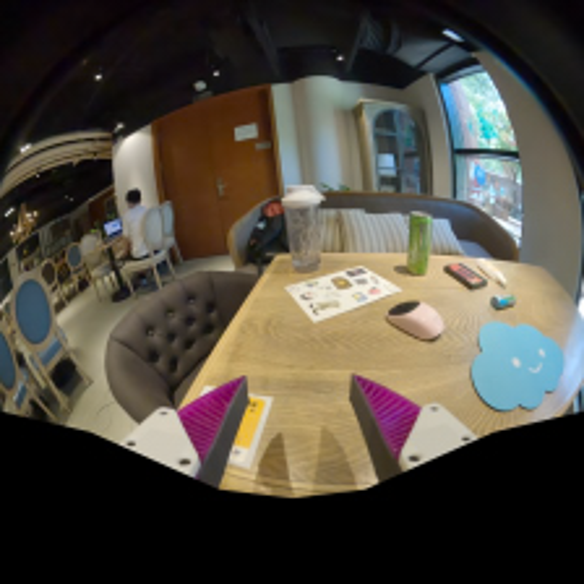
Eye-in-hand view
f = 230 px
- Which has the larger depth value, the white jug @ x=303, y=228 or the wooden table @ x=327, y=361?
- The white jug.
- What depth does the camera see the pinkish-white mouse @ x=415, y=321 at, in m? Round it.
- 0.32m.
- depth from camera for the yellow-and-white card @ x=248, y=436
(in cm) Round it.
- 22cm.
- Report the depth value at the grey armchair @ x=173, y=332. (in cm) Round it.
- 64cm.
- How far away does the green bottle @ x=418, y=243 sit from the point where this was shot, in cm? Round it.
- 47cm.
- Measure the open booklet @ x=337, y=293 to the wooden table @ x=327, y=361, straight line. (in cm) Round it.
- 19cm.
